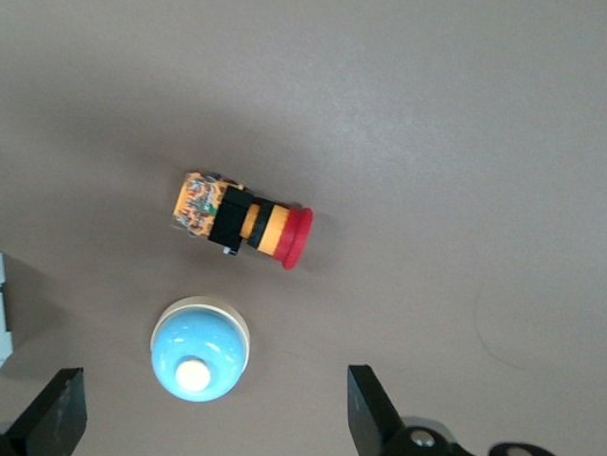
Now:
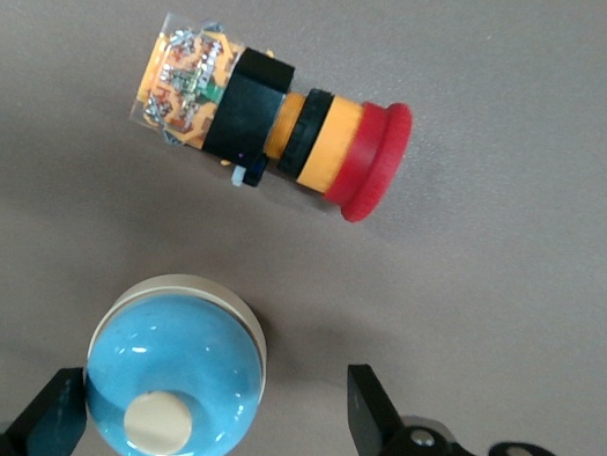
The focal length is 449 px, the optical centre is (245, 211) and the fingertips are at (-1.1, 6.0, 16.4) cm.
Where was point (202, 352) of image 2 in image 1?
[214, 339]
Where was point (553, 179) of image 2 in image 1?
[398, 234]
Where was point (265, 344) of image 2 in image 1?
[248, 332]
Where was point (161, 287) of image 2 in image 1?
[189, 305]
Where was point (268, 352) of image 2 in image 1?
[250, 336]
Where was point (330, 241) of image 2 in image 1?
[278, 277]
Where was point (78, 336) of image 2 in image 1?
[144, 332]
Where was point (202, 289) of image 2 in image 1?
[212, 305]
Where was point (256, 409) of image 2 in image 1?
[244, 367]
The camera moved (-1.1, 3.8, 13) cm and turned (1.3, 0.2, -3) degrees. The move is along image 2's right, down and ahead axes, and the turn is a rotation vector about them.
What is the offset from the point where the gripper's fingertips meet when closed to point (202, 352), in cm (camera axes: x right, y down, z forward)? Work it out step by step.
Match in image 1: (214, 339)
Lens distortion: small
Without the rotation = (214, 339) rotated by (-1.3, -0.2, 3) degrees = (205, 348)
Disparity in y = 348 - 352 = -4 px, too small to triangulate
Depth by eye ≈ 13.5 cm
Right of the camera = (x - centre x) × depth / focal length = (202 - 245) × 13.5 / 449 = -1.3 cm
Down from the camera = (y - centre y) × depth / focal length = (352 - 211) × 13.5 / 449 = 4.2 cm
Offset = (right, down, depth) - fingertips = (-1.3, 4.2, 13.5) - (-1.1, 6.0, 16.4) = (-0.2, -1.8, -2.9) cm
Is that point where the fingertips would close? no
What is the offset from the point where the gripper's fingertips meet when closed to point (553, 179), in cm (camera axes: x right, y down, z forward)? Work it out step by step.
Match in image 1: (398, 234)
Lens distortion: small
Without the rotation = (398, 234) rotated by (-1.3, -0.2, 3) degrees = (395, 252)
Disparity in x = 395 - 553 = -158 px
Pixels from centre = 395 - 245 = 150 px
Depth = (focal length × move right - pixels from centre × move ahead) / disparity = (449 × (-1.1) - 150 × 13) / (-158) = (-493.9 - 1950) / (-158) = -2443.9 / (-158) = 15.5 cm
Right of the camera = (x - centre x) × depth / focal length = (553 - 245) × 15.5 / 449 = 10.6 cm
Down from the camera = (y - centre y) × depth / focal length = (179 - 211) × 15.5 / 449 = -1.1 cm
Offset = (right, down, depth) - fingertips = (10.6, -1.1, 15.5) - (-1.1, 6.0, 16.4) = (11.7, -7.1, -0.9) cm
Is that point where the fingertips would close? no
